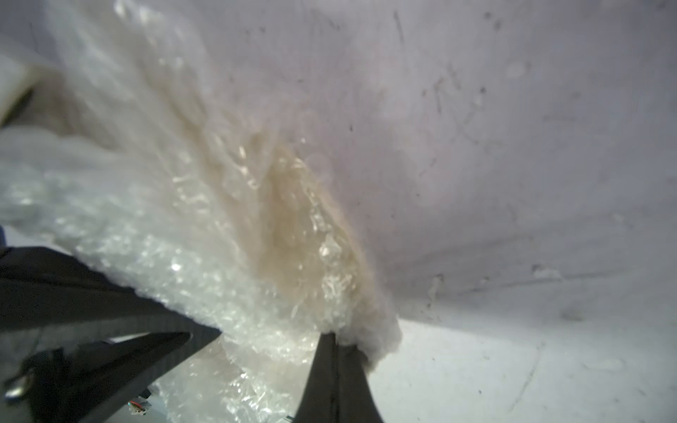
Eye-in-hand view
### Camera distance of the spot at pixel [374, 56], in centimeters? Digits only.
6.4

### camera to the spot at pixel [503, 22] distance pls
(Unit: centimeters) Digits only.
5.4

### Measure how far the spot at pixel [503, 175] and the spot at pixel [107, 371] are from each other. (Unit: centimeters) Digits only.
16.4

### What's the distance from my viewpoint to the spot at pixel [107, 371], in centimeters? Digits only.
10.0

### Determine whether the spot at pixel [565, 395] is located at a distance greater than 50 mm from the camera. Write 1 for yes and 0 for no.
1

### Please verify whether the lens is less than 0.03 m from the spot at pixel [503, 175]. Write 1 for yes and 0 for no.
0

